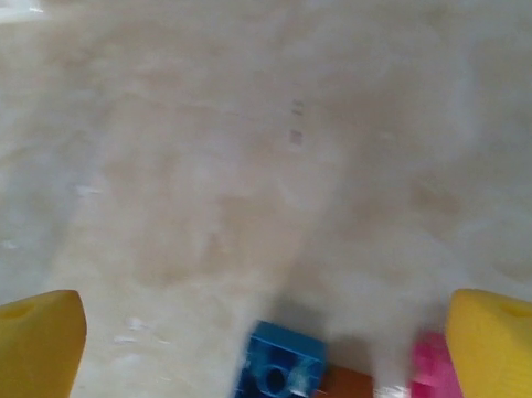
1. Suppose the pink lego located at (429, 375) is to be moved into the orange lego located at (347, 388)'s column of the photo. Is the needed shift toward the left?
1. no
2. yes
2
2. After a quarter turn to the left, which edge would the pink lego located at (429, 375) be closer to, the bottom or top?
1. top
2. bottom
1
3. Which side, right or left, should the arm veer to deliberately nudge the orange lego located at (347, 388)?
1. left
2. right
2
